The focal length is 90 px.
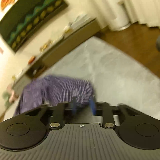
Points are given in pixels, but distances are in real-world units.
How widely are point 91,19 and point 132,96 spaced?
1.631m

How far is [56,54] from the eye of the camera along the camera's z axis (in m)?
1.508

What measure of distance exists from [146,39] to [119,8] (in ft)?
2.314

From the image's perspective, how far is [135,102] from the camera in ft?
0.559

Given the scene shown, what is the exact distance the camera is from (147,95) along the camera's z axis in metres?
0.161

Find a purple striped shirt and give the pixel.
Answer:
(56, 88)

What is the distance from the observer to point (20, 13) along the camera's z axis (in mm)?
1083

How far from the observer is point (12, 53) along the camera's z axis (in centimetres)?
154.5

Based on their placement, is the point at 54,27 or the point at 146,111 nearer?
the point at 146,111

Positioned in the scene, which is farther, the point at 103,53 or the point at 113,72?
the point at 103,53

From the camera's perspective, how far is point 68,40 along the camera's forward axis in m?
1.419

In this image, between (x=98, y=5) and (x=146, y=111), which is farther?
(x=98, y=5)

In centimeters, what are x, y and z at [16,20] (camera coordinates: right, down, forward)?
(-119.1, -110.2, 113.7)

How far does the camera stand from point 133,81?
205 mm

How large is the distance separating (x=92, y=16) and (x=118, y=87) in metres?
1.830

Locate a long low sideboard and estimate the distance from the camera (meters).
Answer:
[68,40], 1.423 meters

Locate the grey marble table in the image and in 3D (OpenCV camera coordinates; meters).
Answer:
[118,76], at (0.107, -0.011, 0.245)

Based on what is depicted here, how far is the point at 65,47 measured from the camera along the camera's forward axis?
1.477 metres

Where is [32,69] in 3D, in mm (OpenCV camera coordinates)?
(-1030, -219, 1783)

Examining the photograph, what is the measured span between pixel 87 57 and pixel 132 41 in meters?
1.086
